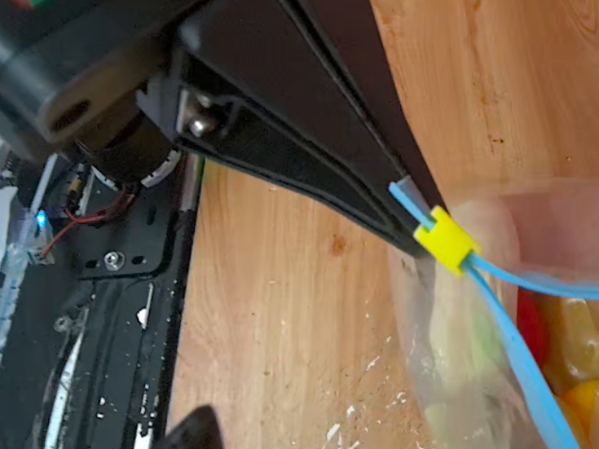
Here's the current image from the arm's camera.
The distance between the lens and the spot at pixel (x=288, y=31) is 4.7 inches.
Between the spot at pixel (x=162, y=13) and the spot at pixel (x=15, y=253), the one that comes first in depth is the spot at pixel (x=162, y=13).
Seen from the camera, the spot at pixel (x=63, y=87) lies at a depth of 4.1 inches.
